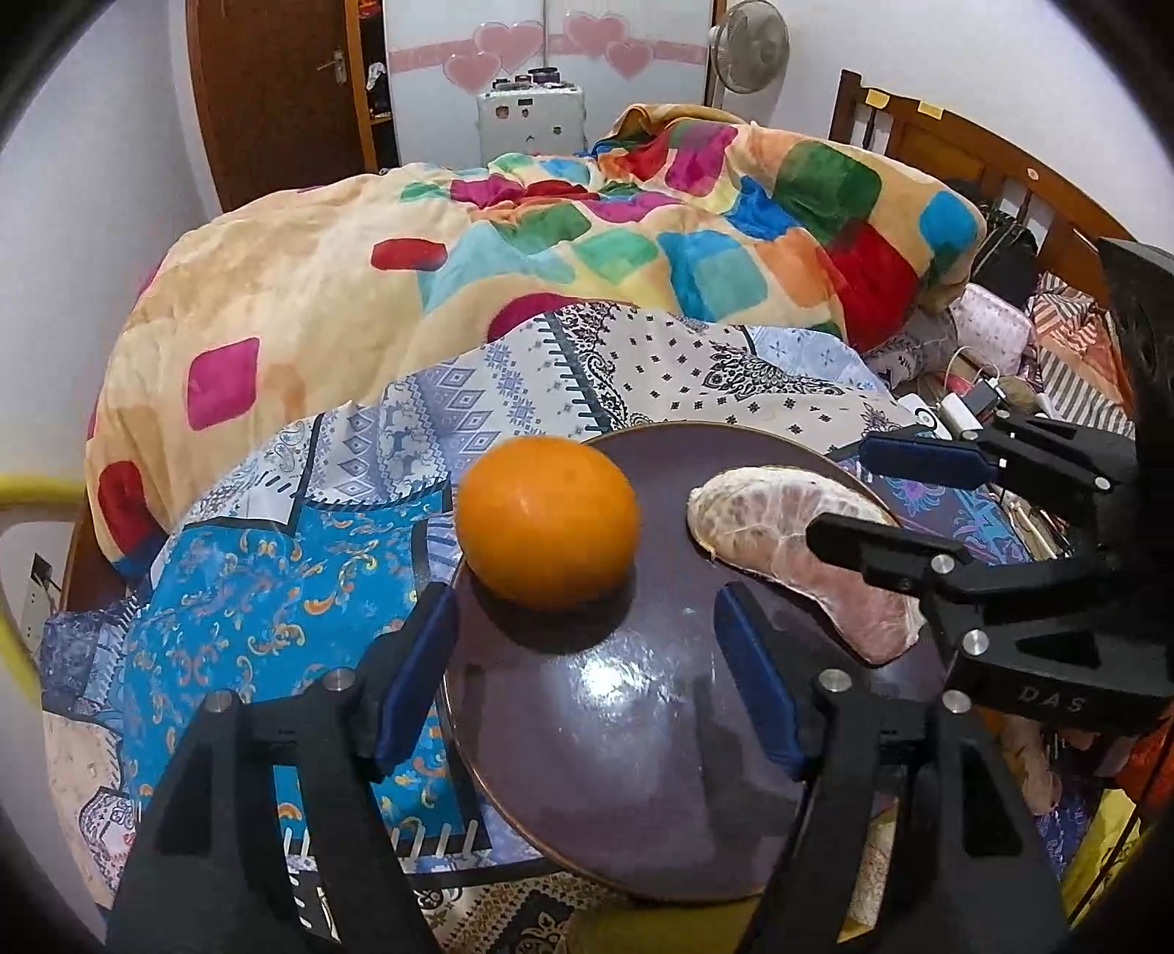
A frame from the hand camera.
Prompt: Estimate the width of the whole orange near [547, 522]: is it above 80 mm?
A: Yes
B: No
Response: B

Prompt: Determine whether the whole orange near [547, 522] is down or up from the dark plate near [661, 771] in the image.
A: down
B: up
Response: B

